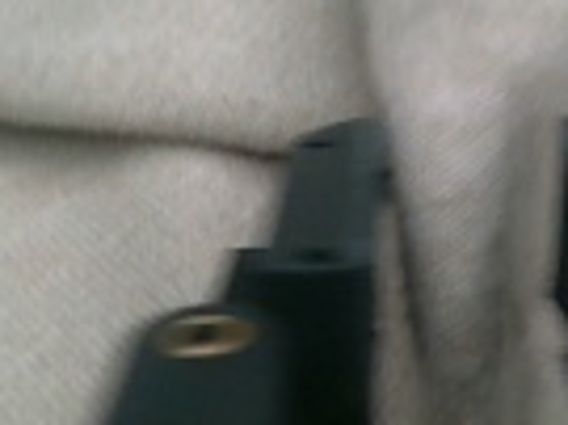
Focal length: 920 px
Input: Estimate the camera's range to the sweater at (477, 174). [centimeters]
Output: ~11.1 cm
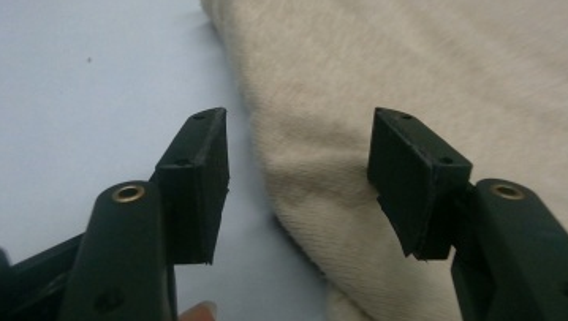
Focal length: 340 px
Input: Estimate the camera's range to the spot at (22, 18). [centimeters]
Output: ~18.4 cm
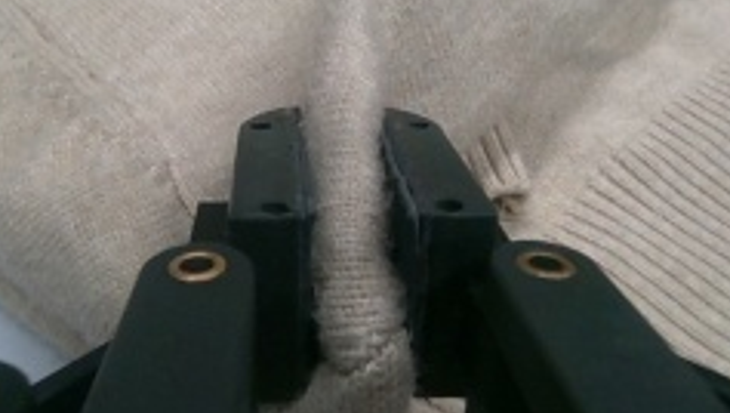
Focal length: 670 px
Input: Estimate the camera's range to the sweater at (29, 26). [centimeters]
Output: ~10.8 cm
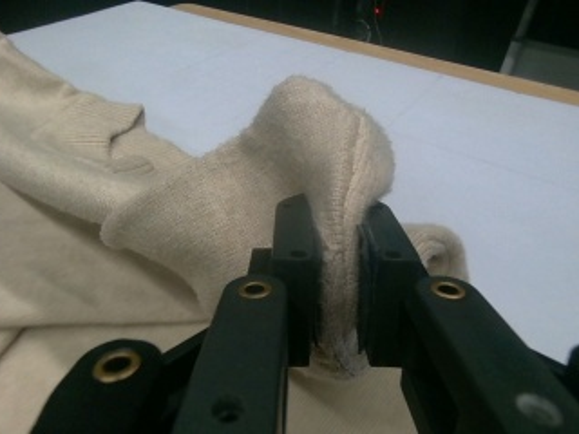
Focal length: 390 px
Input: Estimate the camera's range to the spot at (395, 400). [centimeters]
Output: ~16.0 cm
